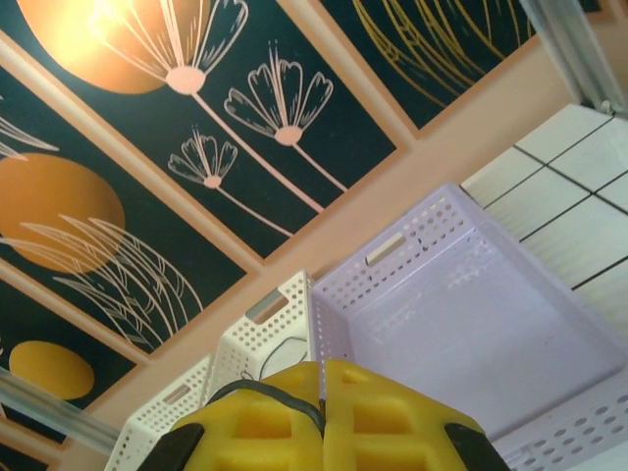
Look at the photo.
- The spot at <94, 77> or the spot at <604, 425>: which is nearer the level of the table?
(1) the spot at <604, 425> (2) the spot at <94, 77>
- (1)
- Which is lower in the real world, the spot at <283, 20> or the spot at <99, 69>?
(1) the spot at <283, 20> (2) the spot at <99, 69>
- (1)
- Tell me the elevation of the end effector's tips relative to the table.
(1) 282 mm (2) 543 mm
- (1)
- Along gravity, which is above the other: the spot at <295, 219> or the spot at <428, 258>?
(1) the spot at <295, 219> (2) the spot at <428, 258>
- (1)
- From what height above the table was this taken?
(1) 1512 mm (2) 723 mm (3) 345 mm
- (3)
